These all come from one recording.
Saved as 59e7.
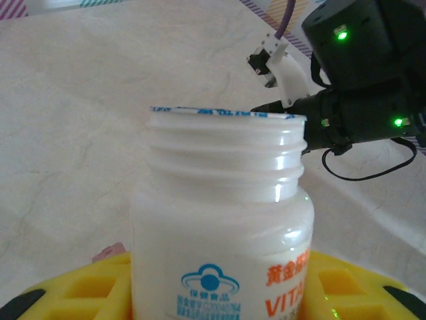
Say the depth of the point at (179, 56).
Around 0.464 m.
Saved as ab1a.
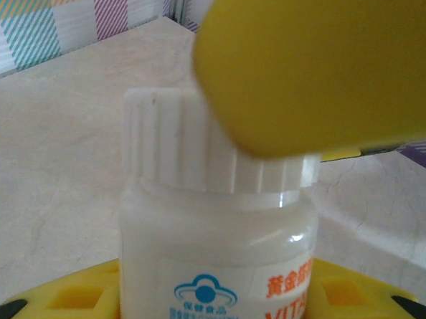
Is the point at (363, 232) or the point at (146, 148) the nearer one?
The point at (146, 148).
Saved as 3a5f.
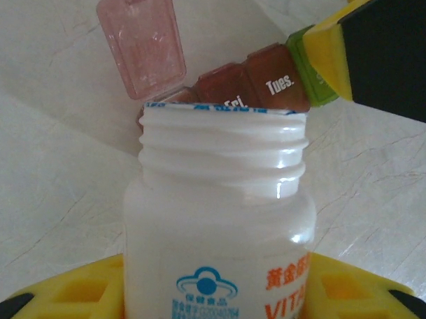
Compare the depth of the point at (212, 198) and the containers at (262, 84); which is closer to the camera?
The point at (212, 198).
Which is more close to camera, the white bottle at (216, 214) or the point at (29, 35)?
The white bottle at (216, 214).
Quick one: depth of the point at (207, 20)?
Around 0.149 m.
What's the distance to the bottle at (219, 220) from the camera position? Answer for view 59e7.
Around 0.051 m.
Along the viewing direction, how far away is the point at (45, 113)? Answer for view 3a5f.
Around 0.120 m.
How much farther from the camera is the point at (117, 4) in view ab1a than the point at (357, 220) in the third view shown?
0.385 m.
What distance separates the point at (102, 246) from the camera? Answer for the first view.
Around 0.267 m.
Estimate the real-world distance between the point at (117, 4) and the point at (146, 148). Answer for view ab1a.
Around 0.638 m.
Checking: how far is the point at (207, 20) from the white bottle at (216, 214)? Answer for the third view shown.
Around 0.130 m.
